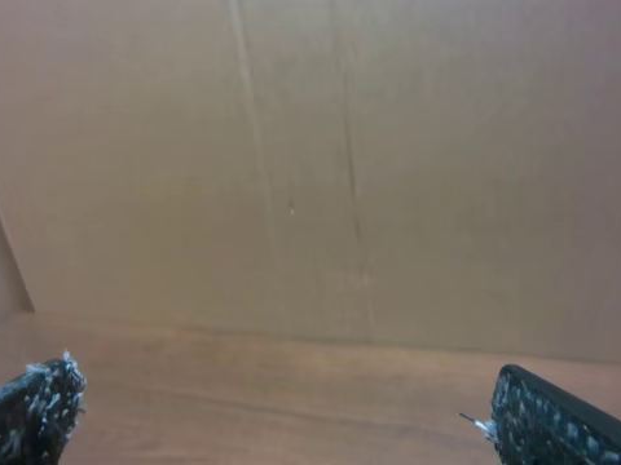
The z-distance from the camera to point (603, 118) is 18 in.
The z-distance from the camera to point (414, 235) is 23 in.
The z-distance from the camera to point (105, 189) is 30 in.
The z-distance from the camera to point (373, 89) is 21 in.
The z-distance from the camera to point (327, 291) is 26 in.
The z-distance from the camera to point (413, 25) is 19 in.
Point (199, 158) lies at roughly 26 in from the camera.
